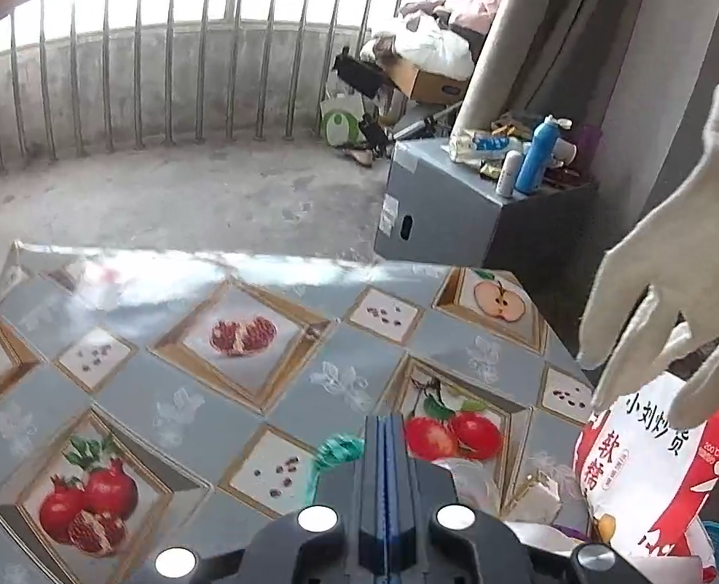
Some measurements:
Please estimate how far the point at (375, 161) lies from the point at (127, 385). (in millimetres)
Answer: 1817 millimetres
How far is the point at (458, 180) away from the point at (258, 207) in millimetres?
Answer: 802 millimetres
How far away does the point at (258, 207) sit from the point where this was shot in millimetres?
Answer: 1539 millimetres
need distance the point at (183, 494) to the point at (714, 470)
(in millimetres)
Answer: 340 millimetres
So how far away from us is the point at (714, 470) in this picture in millimetres?
Answer: 168 millimetres
Can you see whether the point at (458, 180) or the point at (375, 161) is farther from the camera?
Answer: the point at (375, 161)
How far away does the point at (127, 385) sit from the point where this was shot in millimetres?
Answer: 345 millimetres
Which sits in front relative to the camera, the point at (183, 494) or the point at (348, 393)?
Answer: the point at (183, 494)
